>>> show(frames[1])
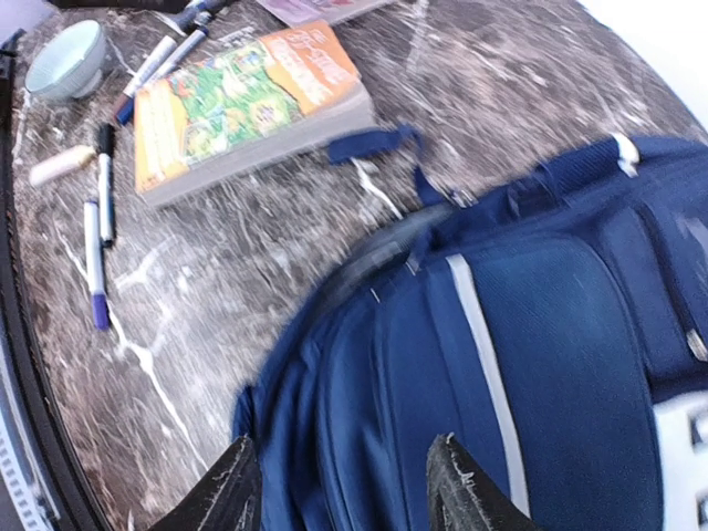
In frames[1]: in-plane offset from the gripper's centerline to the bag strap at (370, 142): right 0.7 inches, up 2.0 inches
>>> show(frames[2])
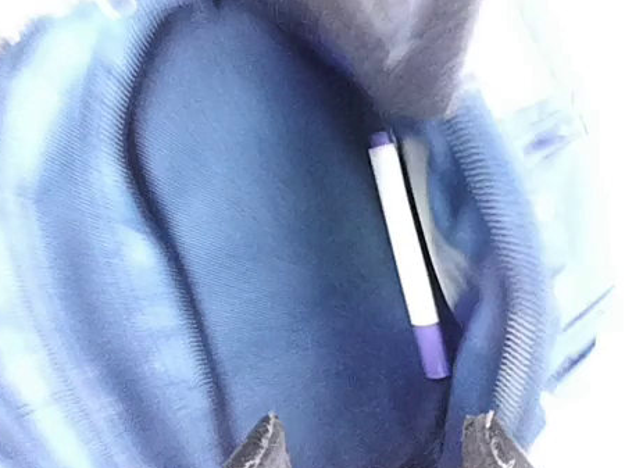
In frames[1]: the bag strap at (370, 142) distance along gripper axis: 9.3 inches
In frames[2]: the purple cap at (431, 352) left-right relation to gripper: right
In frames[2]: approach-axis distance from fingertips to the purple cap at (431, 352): 4.1 inches
